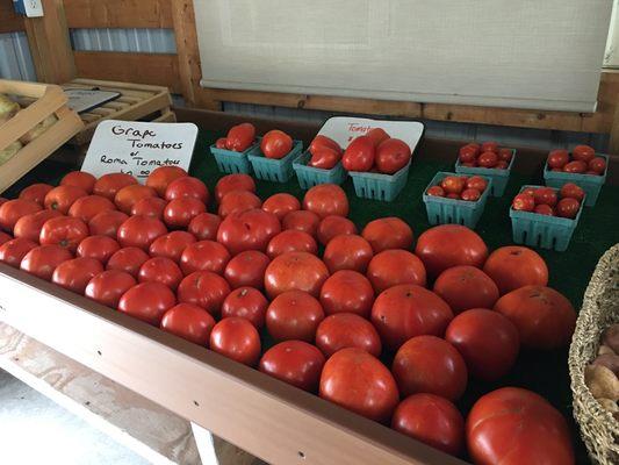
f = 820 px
How much does the white paper sign at (138, 148) measure along its longest side? Report lengths in centimeters. Return JSON.

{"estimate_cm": 24}

